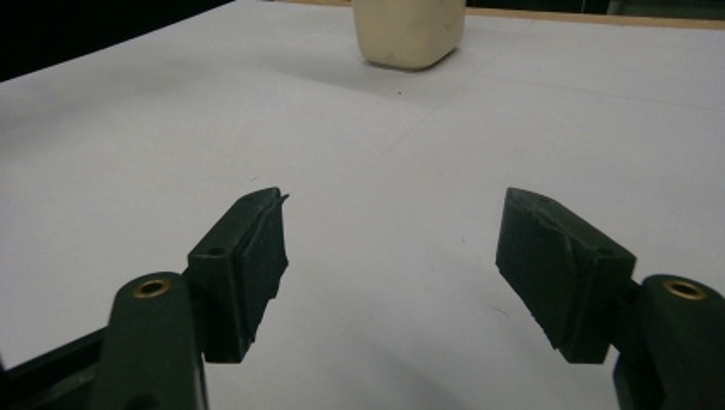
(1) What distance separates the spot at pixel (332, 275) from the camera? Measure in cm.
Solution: 16.7
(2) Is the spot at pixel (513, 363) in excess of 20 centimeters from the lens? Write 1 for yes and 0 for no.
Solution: 0
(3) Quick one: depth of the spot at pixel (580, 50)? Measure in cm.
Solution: 31.7
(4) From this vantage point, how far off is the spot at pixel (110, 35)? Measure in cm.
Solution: 61.2
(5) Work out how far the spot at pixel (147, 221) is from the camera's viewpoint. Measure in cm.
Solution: 21.4
